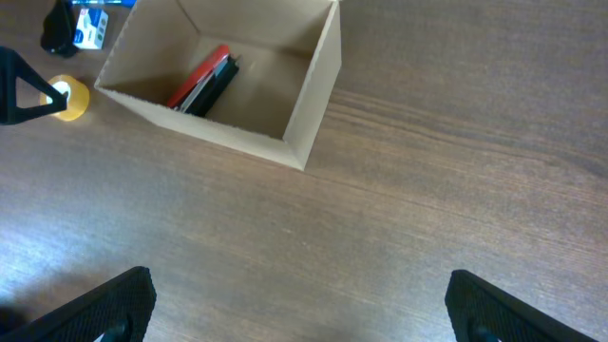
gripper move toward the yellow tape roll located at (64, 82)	left: 30.5 centimetres, then up: 1.1 centimetres, then forward: 32.7 centimetres
